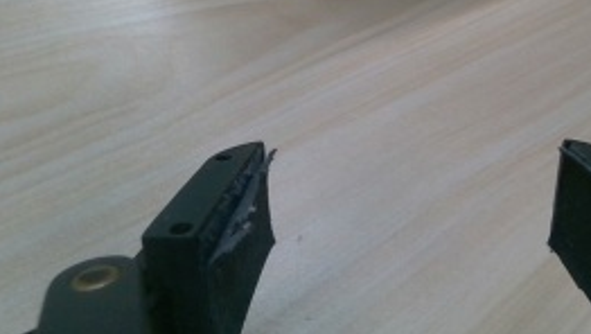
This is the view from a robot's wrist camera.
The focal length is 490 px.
1. i need the depth for the spot at (204, 294)
Reply in plain English.
7.2 cm from the camera.
2. Depth estimate for the spot at (373, 93), please. Reply in plain English.
The spot at (373, 93) sits about 19.5 cm away.
3. Tell me the distance from the viewpoint to the spot at (154, 14). Reply in plain English.
About 19.9 cm from the camera.
4. Say which is nearer to the lens: the spot at (16, 229) or the spot at (172, 299). Reply in plain English.
The spot at (172, 299) sits closer.
5. Q: distance between the spot at (547, 147) and the spot at (16, 229)? Reply in plain English.
It's about 19.0 cm.
6. Is the spot at (359, 25) nearer than 40 cm to the camera or not?
Yes
